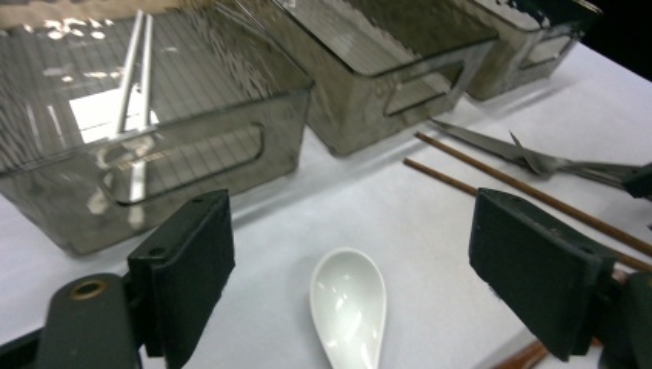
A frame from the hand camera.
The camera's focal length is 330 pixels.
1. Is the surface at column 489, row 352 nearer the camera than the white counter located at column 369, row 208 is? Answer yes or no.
Yes.
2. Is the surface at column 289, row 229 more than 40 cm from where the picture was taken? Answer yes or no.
No.
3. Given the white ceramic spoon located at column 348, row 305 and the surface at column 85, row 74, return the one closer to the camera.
It's the white ceramic spoon located at column 348, row 305.
